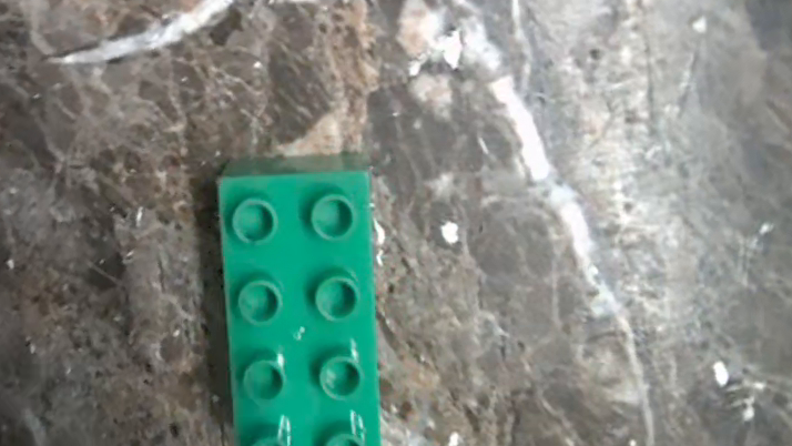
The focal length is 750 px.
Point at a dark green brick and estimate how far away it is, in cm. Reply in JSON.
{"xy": [294, 208], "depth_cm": 15.5}
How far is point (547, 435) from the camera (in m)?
0.179
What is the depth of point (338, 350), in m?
0.157
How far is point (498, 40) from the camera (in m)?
0.168
